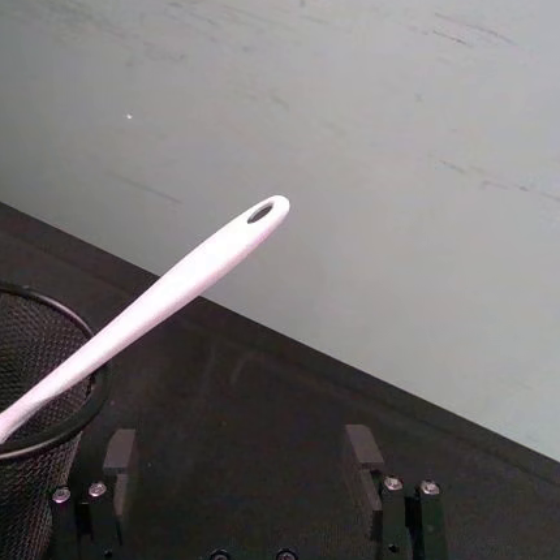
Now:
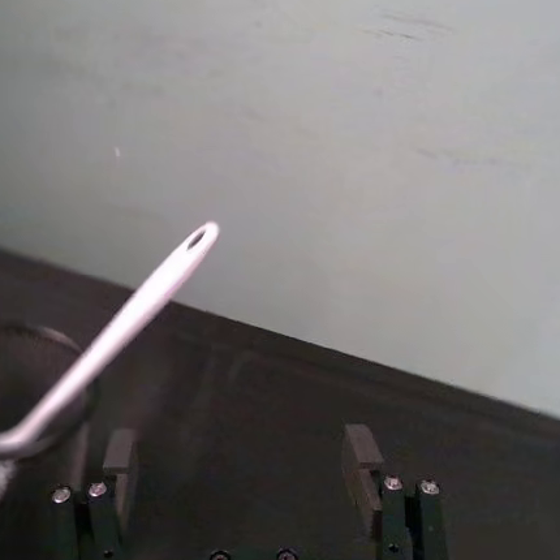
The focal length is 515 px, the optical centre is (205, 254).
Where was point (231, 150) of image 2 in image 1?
[249, 133]
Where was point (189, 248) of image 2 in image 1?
[250, 221]
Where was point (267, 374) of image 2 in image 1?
[272, 379]
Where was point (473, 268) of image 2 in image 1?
[481, 295]
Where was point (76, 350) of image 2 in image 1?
[80, 328]
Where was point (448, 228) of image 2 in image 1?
[463, 249]
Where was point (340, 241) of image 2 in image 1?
[348, 246]
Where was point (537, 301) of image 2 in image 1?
[540, 337]
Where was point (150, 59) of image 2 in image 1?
[178, 22]
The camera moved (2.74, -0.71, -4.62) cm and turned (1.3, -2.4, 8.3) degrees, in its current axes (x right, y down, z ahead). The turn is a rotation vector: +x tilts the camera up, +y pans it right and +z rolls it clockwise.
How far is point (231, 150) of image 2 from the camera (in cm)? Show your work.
In image 1: (249, 133)
Lens distortion: small
Without the rotation = (249, 133) rotated by (-1.3, 2.4, -8.3) degrees = (253, 138)
Parallax in x = 253 − 231 = 22 px
Pixels from centre = 253 − 205 = 48 px
Depth = (focal length × move right − pixels from centre × move ahead) ÷ parallax = (515 × 2.74 − 48 × (-4.62)) ÷ 22 = (1411.1 − (-221.76)) ÷ 22 = 1632.86 ÷ 22 = 74.2 cm
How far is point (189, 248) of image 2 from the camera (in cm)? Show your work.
In image 1: (250, 221)
Lens distortion: small
Without the rotation = (250, 221) rotated by (-1.3, 2.4, -8.3) degrees = (267, 225)
Parallax in x = 267 − 189 = 78 px
Pixels from centre = 267 − 205 = 62 px
Depth = (focal length × move right − pixels from centre × move ahead) ÷ parallax = (515 × 2.74 − 62 × (-4.62)) ÷ 78 = (1411.1 − (-286.44)) ÷ 78 = 1697.54 ÷ 78 = 21.8 cm
